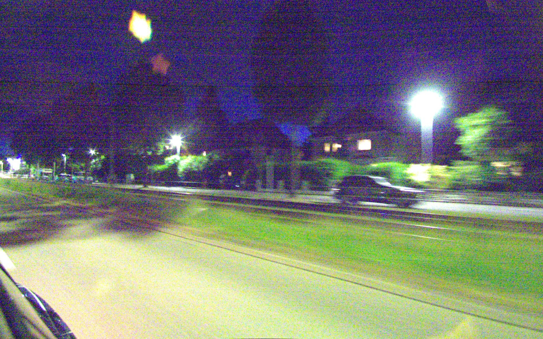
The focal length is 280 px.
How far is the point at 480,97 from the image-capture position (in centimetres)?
1786

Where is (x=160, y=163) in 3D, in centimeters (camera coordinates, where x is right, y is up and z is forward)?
(-1973, 90, 5197)

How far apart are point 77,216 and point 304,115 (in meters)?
12.2

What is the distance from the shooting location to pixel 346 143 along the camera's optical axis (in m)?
28.7

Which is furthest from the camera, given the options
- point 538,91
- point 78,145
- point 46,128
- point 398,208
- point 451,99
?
point 46,128

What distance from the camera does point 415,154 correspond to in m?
33.8

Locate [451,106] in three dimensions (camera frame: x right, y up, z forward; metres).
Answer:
(13.44, 4.39, 20.60)

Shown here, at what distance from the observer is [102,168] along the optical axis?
54940 mm

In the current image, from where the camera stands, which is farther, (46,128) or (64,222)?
(46,128)

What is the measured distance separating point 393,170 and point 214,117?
38686 millimetres

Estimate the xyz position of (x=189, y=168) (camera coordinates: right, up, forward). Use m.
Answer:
(-9.69, 0.05, 35.28)

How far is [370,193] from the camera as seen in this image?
1452cm

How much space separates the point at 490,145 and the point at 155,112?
1070 inches

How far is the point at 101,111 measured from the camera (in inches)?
1719

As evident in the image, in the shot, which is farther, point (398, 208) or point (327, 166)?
point (327, 166)

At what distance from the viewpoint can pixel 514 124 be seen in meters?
16.2

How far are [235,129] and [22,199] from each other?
117 ft

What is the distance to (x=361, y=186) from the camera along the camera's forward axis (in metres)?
15.0

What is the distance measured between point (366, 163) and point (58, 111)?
140ft

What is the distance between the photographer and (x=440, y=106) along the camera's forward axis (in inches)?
772

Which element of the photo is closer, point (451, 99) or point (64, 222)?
point (64, 222)

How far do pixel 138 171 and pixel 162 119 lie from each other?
21.7 meters

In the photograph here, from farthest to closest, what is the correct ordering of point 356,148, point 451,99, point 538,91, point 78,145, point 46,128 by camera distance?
point 46,128, point 78,145, point 356,148, point 451,99, point 538,91
